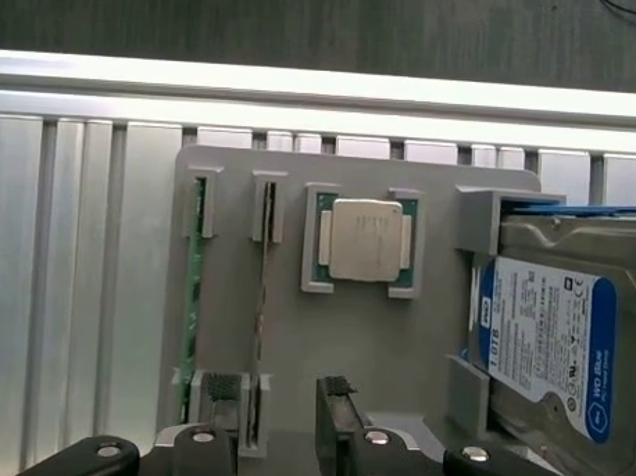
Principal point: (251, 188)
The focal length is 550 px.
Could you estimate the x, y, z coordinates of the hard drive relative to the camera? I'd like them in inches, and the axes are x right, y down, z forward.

[4.9, 2.1, 8.1]

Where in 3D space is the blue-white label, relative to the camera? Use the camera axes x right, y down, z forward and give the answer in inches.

[4.9, 2.2, 8.9]

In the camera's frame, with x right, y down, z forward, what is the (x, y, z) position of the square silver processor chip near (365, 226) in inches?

[2.4, 0.8, 11.5]

